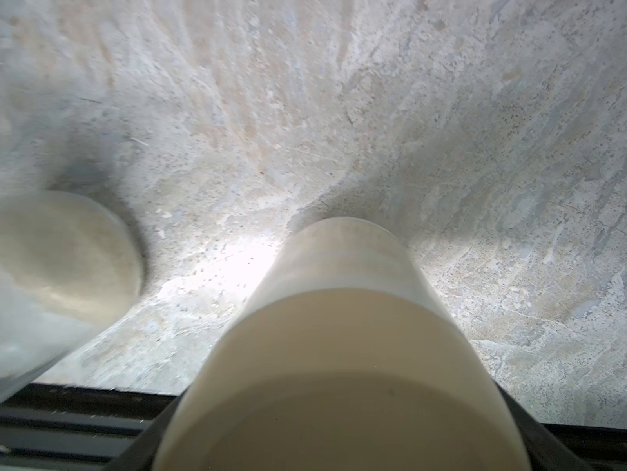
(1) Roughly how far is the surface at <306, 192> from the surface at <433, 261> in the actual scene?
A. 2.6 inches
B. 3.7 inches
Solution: B. 3.7 inches
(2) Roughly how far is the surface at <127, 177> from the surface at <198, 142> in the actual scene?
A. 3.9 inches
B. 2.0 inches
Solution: B. 2.0 inches
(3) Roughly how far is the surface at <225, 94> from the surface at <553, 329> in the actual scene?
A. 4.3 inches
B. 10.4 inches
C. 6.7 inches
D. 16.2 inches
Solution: B. 10.4 inches
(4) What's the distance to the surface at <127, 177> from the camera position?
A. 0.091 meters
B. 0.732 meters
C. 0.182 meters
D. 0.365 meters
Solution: C. 0.182 meters
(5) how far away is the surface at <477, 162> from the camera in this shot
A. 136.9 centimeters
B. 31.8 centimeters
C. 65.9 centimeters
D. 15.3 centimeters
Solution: D. 15.3 centimeters
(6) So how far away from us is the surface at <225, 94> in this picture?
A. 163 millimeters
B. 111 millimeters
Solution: A. 163 millimeters
